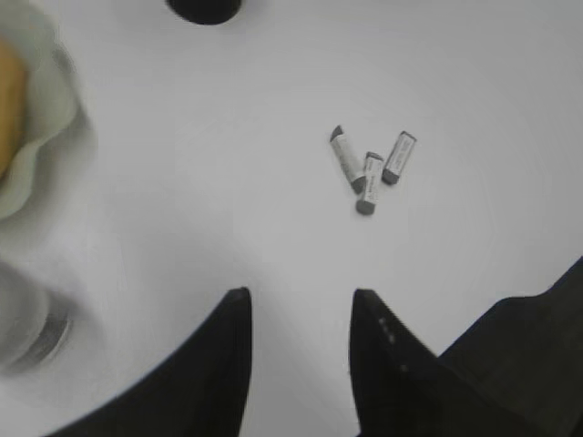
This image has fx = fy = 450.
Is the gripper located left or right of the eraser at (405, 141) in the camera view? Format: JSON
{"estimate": "left"}
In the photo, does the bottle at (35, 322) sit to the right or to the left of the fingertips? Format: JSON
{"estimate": "left"}
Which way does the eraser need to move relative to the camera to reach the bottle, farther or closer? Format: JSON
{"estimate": "closer"}
